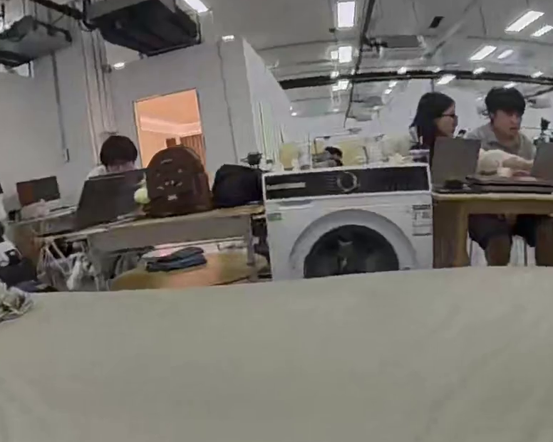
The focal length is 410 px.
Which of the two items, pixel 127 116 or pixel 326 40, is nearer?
pixel 127 116

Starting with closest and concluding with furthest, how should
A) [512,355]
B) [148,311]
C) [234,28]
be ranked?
1. [512,355]
2. [148,311]
3. [234,28]

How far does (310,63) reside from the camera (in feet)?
26.326

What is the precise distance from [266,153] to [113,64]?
3.056 m

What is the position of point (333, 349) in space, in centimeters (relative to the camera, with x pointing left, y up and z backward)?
(-9.2, -19.6, -60.9)

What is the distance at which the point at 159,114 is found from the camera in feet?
21.729

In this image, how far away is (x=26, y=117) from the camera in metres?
5.329

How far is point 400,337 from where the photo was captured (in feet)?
2.055

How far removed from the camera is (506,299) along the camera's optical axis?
0.766 m

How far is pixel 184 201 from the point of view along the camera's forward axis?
4.874 feet

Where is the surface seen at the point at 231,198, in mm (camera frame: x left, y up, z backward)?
(172, 90, -1562)

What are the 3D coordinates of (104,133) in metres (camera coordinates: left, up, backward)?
(2.728, 1.526, -6.180)

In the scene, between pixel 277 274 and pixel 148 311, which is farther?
pixel 277 274

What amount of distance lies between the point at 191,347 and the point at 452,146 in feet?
4.991

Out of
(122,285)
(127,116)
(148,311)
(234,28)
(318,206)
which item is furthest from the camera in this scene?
(234,28)

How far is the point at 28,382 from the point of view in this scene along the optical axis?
527 millimetres

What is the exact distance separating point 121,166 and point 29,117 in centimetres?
454.4

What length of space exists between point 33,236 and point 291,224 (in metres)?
3.983

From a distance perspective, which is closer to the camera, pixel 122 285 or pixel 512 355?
pixel 512 355

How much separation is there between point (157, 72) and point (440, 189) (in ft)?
19.705

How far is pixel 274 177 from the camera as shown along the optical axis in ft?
4.729

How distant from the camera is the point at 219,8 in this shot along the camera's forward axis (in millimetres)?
7610

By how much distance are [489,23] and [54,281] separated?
29.478 feet
